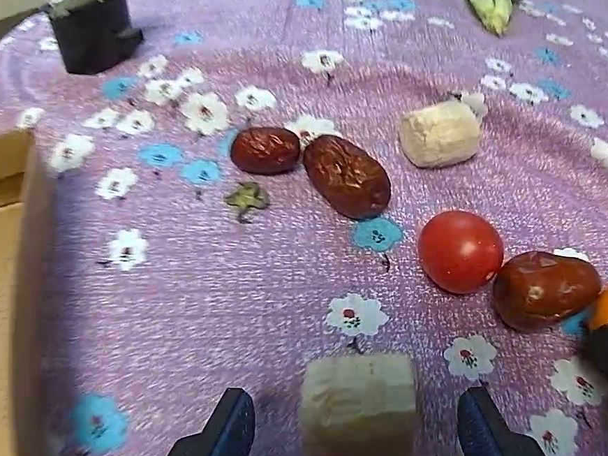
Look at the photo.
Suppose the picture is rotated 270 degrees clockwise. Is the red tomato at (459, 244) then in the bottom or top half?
top
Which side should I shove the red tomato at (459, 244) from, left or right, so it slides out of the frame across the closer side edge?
left
